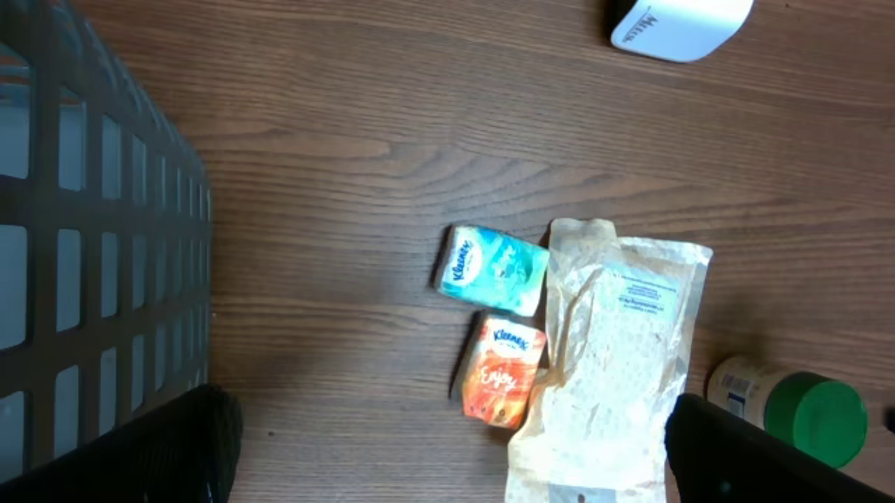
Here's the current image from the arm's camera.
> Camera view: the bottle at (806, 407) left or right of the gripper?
right
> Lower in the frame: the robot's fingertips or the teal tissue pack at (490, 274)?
the robot's fingertips
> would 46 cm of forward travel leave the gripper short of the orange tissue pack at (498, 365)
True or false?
false
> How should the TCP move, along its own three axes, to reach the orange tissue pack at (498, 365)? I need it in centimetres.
right: 3.5 cm, then down: 14.8 cm, then forward: 19.1 cm
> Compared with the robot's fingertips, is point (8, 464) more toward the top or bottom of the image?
bottom
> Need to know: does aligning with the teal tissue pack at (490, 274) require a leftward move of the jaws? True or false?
false
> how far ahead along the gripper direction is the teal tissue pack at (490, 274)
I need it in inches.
8.5 in
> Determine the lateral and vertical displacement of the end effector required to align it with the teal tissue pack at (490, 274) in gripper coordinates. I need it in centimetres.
right: 2.9 cm, then down: 8.6 cm
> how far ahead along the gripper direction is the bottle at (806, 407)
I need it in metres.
0.165 m
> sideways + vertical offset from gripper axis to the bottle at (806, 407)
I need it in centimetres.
right: 24.9 cm, then down: 16.3 cm
